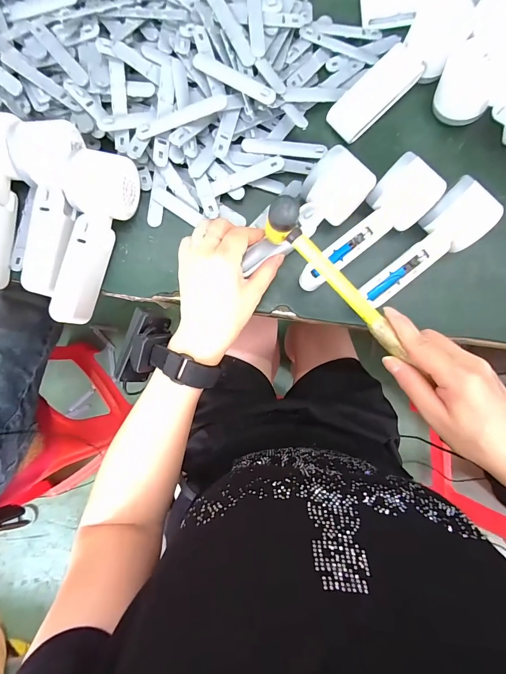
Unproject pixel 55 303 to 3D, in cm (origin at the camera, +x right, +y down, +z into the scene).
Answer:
(-18.5, -3.2, 30.4)

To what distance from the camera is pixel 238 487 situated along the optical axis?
23.6 centimetres

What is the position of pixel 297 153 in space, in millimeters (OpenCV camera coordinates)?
(48, -201, 356)

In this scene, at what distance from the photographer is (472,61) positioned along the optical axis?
0.340 m

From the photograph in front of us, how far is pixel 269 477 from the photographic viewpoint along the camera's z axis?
0.789ft

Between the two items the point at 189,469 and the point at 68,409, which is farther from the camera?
the point at 68,409

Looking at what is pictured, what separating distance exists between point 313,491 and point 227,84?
0.388 meters

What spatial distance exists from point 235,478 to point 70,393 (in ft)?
3.246

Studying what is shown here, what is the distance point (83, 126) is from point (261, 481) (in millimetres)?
385

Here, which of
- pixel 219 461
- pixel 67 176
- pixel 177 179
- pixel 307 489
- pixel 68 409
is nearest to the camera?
pixel 307 489

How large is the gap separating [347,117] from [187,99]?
0.566 feet

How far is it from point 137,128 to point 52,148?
0.273 feet

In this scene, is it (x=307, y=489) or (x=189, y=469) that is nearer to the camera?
(x=307, y=489)

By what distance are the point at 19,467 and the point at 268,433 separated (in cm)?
45.7

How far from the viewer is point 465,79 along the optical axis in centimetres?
34.7

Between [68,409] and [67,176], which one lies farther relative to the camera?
[68,409]

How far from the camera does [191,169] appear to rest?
1.112ft

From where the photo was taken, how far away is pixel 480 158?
0.378 m

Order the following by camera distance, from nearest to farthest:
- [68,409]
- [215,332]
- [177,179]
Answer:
[215,332] < [177,179] < [68,409]

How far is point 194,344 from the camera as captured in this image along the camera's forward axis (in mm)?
280

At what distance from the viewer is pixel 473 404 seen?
0.766ft

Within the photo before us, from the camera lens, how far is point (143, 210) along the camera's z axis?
351mm

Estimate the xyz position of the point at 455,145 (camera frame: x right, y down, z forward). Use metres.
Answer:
(0.233, -0.221, 0.374)
